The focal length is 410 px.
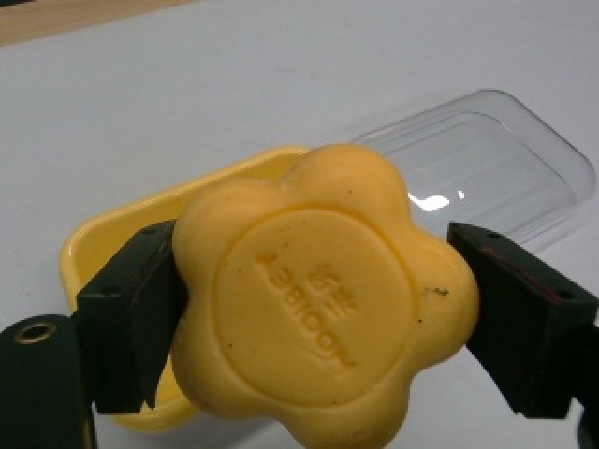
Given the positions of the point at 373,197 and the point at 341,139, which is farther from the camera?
the point at 341,139

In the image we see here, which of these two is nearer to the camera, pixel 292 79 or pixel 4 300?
pixel 4 300

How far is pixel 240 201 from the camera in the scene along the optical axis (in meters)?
0.069

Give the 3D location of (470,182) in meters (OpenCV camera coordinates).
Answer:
(0.105, -0.026, 0.256)

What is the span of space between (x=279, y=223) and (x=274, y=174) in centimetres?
13.8

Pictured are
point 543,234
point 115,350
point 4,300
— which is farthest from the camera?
point 543,234

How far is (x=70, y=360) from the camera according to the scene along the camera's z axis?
5.5 centimetres

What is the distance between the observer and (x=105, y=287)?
0.208 ft

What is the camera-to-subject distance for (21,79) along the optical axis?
256 mm

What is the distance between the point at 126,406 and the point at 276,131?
0.701 feet

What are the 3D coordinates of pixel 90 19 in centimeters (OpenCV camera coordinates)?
(-16.0, -15.7, 30.1)

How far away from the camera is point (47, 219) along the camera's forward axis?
20.5cm

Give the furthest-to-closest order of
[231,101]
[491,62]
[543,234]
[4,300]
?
[491,62] → [231,101] → [543,234] → [4,300]

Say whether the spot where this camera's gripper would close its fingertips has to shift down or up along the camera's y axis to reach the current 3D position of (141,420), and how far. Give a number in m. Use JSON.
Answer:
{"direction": "down", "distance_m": 0.059}

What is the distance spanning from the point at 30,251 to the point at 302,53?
0.738 feet

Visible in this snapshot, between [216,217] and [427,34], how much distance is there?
33.1cm

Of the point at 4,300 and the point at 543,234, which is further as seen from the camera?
the point at 543,234

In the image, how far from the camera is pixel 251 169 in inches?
7.70

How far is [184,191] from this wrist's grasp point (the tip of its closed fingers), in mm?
92

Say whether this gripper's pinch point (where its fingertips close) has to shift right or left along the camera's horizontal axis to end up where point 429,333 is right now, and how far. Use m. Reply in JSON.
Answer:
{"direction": "right", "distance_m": 0.018}

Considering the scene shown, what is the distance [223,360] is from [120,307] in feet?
0.060

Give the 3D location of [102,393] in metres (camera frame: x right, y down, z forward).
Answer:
(-0.032, 0.027, 0.063)

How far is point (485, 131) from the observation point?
0.923 feet

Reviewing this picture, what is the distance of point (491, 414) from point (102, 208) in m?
0.214

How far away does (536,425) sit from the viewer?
183mm

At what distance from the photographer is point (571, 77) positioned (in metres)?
0.327

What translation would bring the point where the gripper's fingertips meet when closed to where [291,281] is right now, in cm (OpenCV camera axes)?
(-0.4, 0.2, -4.8)
